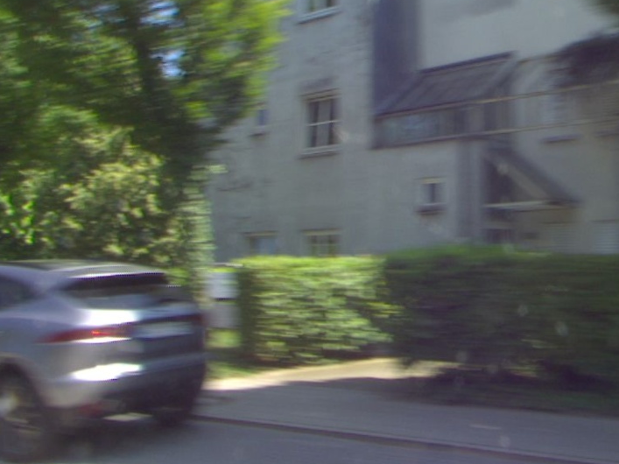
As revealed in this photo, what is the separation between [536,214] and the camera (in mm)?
16184

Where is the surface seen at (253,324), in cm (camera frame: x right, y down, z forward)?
(-73, 122, 1194)

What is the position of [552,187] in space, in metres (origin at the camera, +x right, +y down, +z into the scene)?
(4.45, -0.78, 15.34)

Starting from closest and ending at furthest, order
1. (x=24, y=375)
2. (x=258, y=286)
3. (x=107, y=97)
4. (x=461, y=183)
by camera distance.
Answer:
(x=24, y=375) < (x=258, y=286) < (x=107, y=97) < (x=461, y=183)

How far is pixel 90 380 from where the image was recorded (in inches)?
283

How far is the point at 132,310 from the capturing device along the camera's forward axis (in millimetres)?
7494

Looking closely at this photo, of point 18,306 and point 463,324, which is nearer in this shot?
point 18,306

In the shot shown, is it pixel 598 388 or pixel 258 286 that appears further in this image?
pixel 258 286

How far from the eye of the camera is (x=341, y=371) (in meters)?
12.1

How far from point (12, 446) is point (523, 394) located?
4.87m

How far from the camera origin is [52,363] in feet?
23.7

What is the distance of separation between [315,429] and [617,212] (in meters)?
9.02

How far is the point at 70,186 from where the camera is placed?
32.4 metres

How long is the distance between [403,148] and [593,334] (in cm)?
900

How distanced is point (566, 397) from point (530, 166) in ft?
27.7

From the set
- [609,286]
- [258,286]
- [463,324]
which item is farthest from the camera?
[258,286]

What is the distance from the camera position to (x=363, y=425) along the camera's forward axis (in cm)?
801

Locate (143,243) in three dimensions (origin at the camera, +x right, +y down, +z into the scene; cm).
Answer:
(-607, 45, 3342)

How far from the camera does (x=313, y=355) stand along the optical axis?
505 inches

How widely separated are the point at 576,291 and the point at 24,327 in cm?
497

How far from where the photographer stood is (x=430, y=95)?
55.6 ft

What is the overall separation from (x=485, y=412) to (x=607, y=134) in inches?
325
